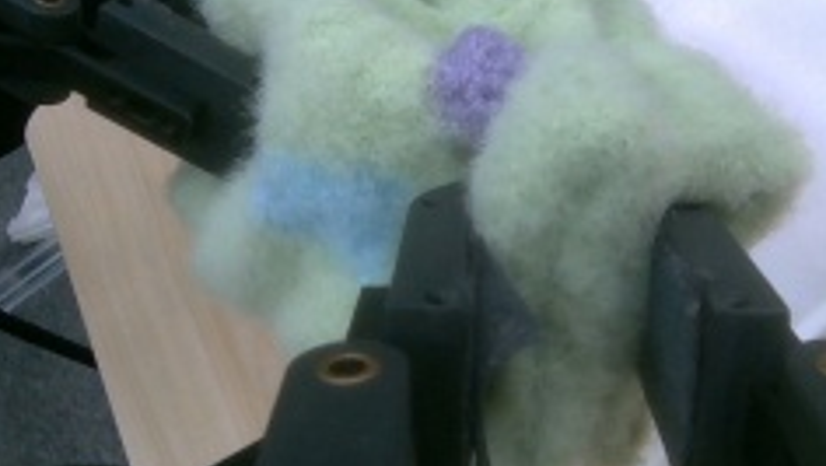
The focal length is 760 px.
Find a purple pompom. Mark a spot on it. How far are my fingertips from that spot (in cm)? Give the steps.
Where the fingertips would meet: pixel (541, 251), depth: about 11.2 cm
Purple pompom: pixel (481, 64), depth: about 9.6 cm
Forward = object depth - fingertip depth = 9.6 - 11.2 = -1.6 cm
Right of the fingertips: about -0.9 cm
Down from the fingertips: about -2.5 cm
Total distance = sqrt(forward^2 + right^2 + down^2) = sqrt((-1.6)^2 + (-0.9)^2 + (-2.5)^2) = 3.1 cm
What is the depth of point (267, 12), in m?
0.114
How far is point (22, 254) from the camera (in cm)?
137.0
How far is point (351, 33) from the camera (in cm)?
9.9
